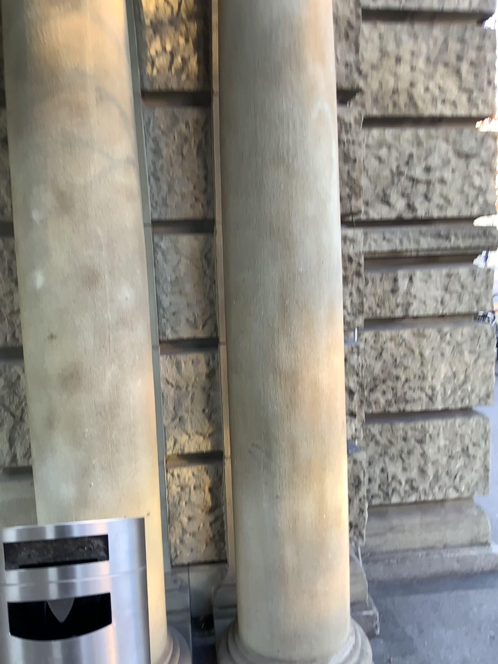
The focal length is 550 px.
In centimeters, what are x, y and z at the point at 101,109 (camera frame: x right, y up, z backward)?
(-44, 65, -166)

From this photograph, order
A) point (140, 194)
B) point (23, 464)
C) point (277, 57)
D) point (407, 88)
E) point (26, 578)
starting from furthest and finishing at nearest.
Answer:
point (407, 88) > point (23, 464) > point (140, 194) > point (277, 57) > point (26, 578)

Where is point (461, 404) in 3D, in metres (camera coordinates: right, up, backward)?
(1.17, -0.44, -3.00)

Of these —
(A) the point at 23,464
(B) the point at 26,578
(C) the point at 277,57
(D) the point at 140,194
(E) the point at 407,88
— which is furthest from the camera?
(E) the point at 407,88

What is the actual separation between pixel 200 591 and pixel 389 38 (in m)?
2.77

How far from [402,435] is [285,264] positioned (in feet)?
5.41

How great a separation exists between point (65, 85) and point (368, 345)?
1.92m

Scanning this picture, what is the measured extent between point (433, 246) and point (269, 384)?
155 cm

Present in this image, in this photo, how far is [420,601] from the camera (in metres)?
2.81

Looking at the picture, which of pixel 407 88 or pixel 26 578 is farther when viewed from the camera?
pixel 407 88

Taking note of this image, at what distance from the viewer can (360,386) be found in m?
2.91

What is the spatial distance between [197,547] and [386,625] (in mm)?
996

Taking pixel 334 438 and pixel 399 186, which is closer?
pixel 334 438

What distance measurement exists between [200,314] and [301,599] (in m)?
1.16

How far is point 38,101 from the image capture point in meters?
1.60

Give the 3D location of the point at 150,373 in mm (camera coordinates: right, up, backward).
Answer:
(-324, -162, -1828)

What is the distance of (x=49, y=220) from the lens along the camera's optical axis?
163cm

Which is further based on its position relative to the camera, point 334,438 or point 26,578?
point 334,438

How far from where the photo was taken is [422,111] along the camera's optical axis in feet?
9.16

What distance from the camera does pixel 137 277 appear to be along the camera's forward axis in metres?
1.78

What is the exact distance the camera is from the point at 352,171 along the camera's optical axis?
2814 millimetres

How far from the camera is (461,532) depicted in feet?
10.1

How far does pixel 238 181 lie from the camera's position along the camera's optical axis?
5.74ft
